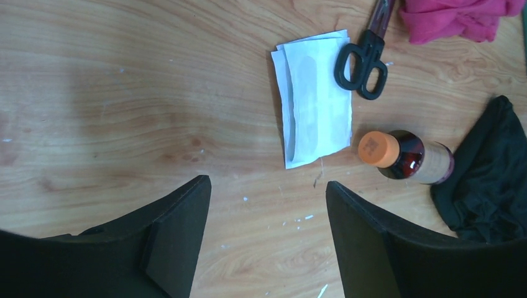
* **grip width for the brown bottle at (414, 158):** 4.0 centimeters
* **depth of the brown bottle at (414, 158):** 22.1 centimeters
